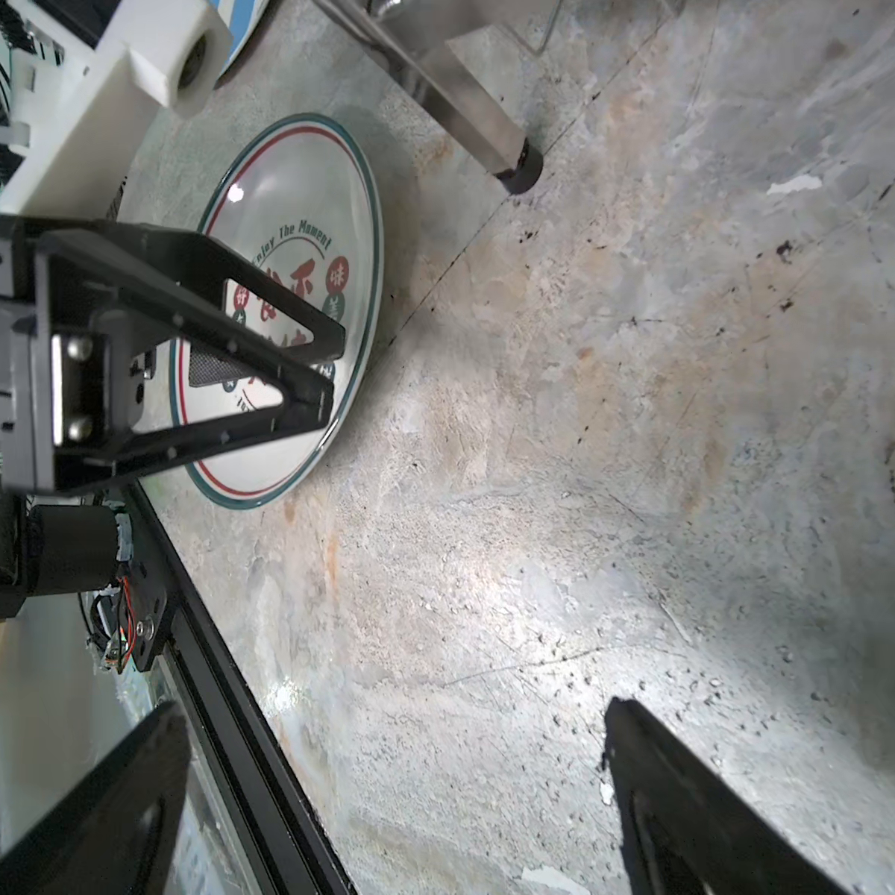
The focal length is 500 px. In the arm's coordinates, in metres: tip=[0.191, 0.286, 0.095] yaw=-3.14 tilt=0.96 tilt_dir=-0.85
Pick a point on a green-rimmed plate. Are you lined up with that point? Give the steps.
Green-rimmed plate: pixel (284, 195)
Going straight down, the gripper lands at: (584, 654)
Error right in the image ≈ -0.152 m
Error up in the image ≈ 0.219 m
Image right, in the arm's axes = (cos(yaw), sin(yaw)) = (cos(-3.14), sin(-3.14)) = (-1.000, -0.002)
Image up, in the arm's axes = (-sin(yaw), cos(yaw)) = (0.002, -1.000)
Move = error right × image right + error up × image up = -0.152 × (-1.000, -0.002) + 0.219 × (0.002, -1.000) = (0.152, -0.219) m
Goal = tip + move = (0.191, 0.286) + (0.152, -0.219) = (0.343, 0.067) m
Distance to move = √(0.152² + (-0.219)²) = 0.267 m
Lined up (within 0.02 m)? 0.267 ≥ 0.02, so no
